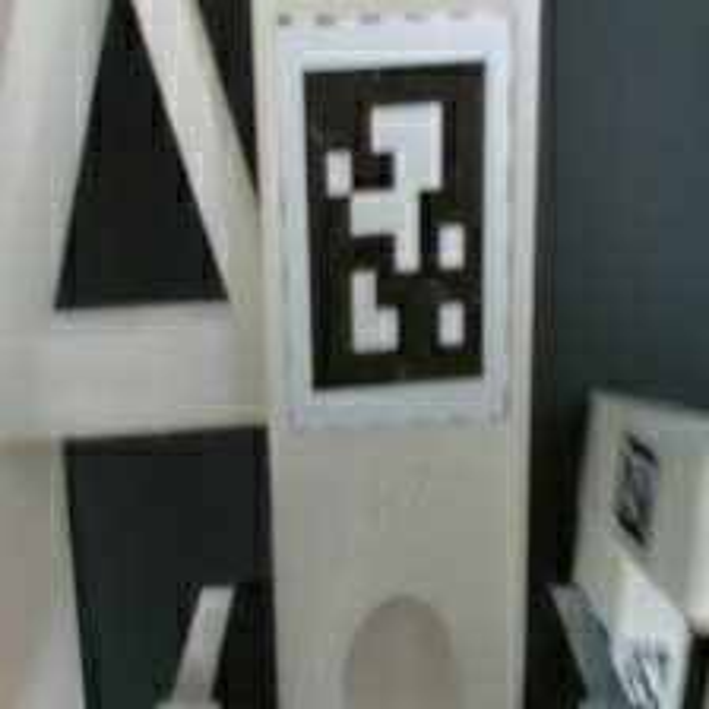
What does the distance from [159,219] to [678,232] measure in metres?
0.219

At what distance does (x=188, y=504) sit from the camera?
21.4 centimetres

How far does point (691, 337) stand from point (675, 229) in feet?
0.091

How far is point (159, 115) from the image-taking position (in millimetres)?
202

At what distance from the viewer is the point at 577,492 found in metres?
0.220

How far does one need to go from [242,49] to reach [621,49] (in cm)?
15.7

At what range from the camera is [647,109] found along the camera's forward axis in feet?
0.692

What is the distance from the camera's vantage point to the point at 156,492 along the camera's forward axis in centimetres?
21.3

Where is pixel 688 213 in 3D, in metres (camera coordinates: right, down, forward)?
(0.141, -0.033, 0.215)

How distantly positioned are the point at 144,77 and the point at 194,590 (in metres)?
0.122

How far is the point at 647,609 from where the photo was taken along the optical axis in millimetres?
188

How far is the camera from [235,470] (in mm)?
214

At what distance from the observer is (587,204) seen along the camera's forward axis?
0.697 feet

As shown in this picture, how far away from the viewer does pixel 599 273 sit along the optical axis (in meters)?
0.215

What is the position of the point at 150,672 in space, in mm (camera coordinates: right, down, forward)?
(-91, 79, 219)

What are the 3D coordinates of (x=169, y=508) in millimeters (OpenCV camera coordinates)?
(-81, 38, 214)

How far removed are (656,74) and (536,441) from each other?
0.328 ft
